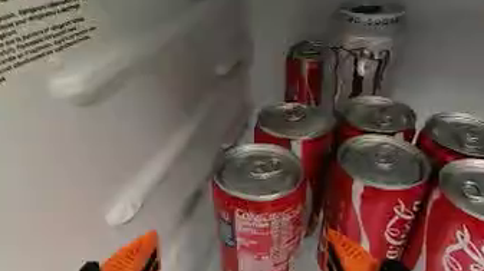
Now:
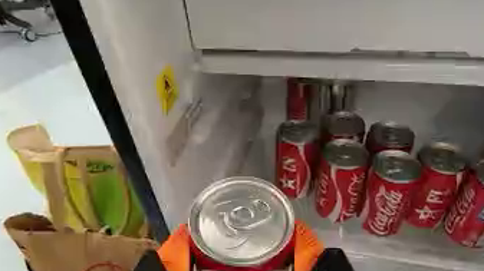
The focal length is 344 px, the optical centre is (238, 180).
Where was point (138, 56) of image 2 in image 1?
out of view
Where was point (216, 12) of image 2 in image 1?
out of view
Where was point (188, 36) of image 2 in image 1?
out of view
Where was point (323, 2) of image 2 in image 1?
out of view
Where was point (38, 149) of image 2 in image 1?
out of view
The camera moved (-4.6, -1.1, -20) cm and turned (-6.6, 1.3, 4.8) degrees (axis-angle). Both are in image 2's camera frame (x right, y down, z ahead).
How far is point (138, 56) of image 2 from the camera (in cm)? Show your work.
Match in image 1: out of view, so can't triangulate
Depth ≈ 22.1 cm
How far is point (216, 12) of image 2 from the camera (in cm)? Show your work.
Match in image 1: out of view, so can't triangulate
Depth ≈ 25.3 cm
